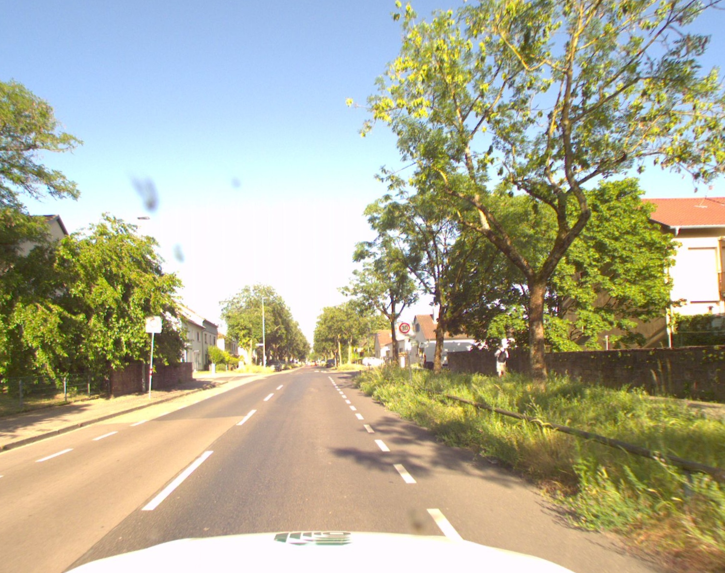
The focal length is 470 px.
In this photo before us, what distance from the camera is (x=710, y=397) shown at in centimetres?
1228

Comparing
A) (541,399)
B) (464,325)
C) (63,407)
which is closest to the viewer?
(541,399)

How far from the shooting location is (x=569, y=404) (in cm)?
950

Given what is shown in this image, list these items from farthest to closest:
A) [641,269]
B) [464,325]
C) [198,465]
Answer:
[464,325], [641,269], [198,465]

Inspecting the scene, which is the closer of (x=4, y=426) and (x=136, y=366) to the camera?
(x=4, y=426)

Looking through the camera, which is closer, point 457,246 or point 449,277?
point 457,246

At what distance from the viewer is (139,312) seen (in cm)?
1854

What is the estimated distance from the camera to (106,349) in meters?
18.6

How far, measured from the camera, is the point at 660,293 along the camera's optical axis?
872 inches

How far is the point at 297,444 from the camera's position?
783 cm

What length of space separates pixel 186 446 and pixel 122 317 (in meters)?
12.4

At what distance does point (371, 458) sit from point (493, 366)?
20.2 metres

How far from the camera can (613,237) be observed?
24.3m

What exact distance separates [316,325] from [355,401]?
63842 mm

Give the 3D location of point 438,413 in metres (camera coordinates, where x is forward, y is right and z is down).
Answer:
(9.97, 1.57, 2.67)

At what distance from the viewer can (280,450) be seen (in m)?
7.39

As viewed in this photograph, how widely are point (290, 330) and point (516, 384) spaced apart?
6104cm

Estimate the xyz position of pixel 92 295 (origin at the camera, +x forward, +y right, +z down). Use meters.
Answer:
(16.95, -10.34, 0.29)

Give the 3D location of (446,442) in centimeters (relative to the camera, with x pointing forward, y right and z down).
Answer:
(824, 146, 272)

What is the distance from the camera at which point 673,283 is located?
2300 centimetres

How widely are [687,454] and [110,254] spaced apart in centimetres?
1790

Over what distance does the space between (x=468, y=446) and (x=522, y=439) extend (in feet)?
6.33
